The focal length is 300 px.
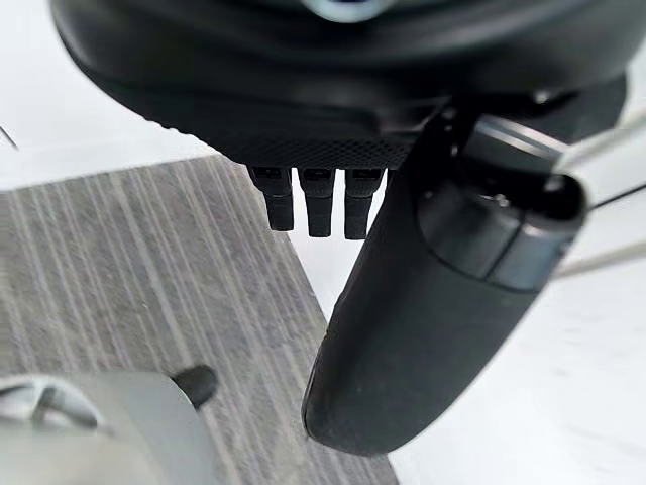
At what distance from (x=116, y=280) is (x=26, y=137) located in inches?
9.54

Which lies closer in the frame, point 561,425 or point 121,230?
point 561,425

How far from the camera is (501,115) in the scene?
0.139ft

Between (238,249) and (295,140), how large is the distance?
57.7cm

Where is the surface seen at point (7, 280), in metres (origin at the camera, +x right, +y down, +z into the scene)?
(-0.519, 0.043, 0.463)

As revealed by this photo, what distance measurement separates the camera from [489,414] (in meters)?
0.328

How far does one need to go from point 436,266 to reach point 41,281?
0.657 metres

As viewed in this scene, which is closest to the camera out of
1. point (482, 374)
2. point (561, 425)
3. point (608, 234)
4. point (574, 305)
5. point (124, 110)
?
point (608, 234)

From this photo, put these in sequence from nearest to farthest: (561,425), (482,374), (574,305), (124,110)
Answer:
(574,305) → (561,425) → (482,374) → (124,110)

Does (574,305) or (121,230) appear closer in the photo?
(574,305)

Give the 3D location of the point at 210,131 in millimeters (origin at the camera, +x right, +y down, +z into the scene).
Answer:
(-26, -25, 62)

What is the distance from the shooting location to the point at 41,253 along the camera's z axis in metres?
0.491

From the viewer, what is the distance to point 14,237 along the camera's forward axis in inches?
18.98

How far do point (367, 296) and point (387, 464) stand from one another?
2.208ft

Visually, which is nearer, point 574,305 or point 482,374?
point 574,305

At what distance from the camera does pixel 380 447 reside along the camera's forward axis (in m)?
0.064

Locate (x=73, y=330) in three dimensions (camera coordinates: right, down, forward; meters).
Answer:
(-0.420, 0.124, 0.475)

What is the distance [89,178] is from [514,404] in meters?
0.737

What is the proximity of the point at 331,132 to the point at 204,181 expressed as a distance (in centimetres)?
64.2

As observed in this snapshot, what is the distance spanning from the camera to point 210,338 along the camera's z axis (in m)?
0.542

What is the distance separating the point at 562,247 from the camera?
0.131 feet

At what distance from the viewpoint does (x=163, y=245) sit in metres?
0.563

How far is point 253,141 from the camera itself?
66 mm
